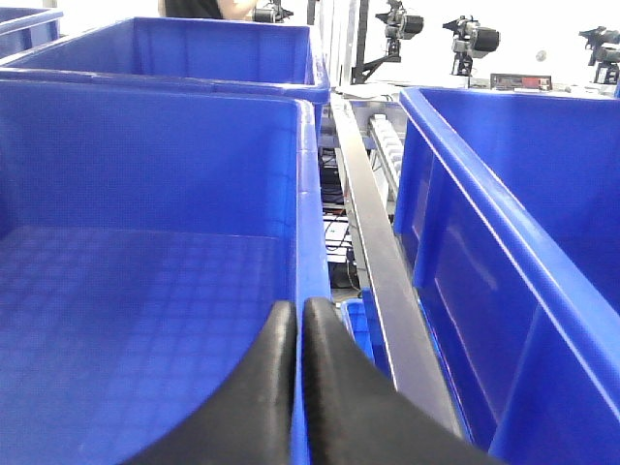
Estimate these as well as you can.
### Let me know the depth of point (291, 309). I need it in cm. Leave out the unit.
11.5

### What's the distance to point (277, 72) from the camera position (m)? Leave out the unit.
0.869

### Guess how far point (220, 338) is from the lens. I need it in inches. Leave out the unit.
15.1

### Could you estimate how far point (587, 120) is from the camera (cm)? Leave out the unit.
50.8

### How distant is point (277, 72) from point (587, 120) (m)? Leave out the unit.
0.523

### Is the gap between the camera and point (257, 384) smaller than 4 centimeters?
Nope.

